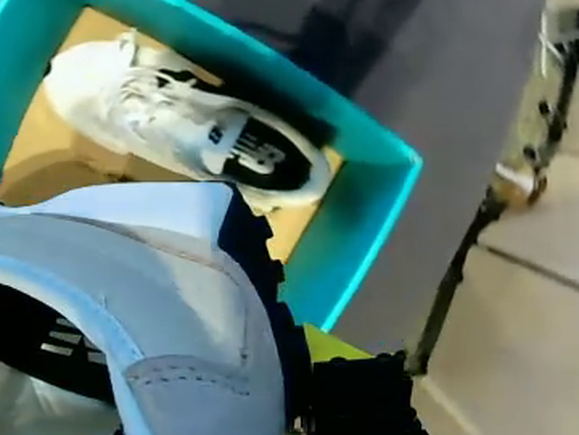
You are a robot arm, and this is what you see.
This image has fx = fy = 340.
- Determine the distance from the surface at 316,176 to the surface at 217,115. (in cm) Digits only.
= 9
- Which one is less deep in the scene, the surface at 316,176 or the surface at 298,63?
= surface at 316,176
- I want to know how far the surface at 525,265 is from the surface at 325,111. (in cm) Digits only.
= 119
- Depth to the surface at 60,99, please. (in cm) Digits only.
= 24
- Guess how far the surface at 325,111 is from the lens. (in cm) Digits only.
= 27
- What's the camera depth reading for the surface at 217,115? (in cm) Digits only.
= 25
- how far away is the surface at 476,313 from the camera in this shot
(in cm) Digits only.
= 120
